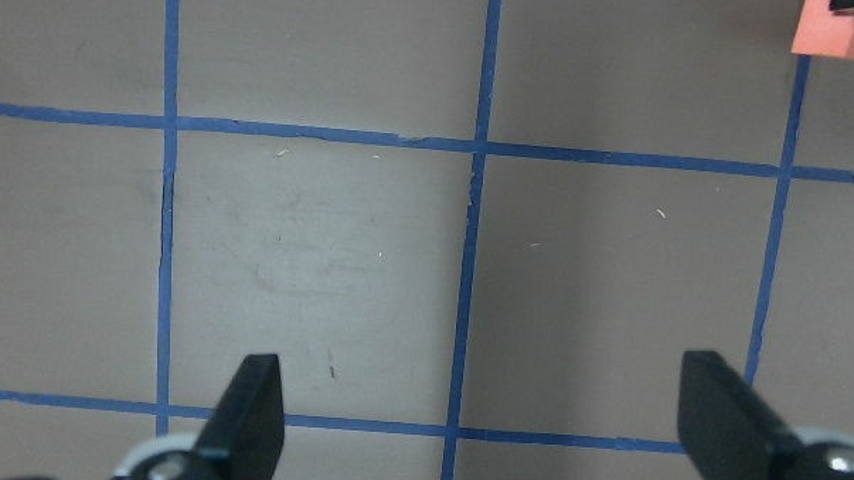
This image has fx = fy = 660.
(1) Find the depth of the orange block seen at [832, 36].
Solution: 16.7in
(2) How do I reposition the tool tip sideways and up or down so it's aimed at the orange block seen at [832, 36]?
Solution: right: 9.4in and up: 3.5in
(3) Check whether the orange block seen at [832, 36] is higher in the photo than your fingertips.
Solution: yes
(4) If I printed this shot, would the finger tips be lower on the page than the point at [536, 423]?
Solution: no
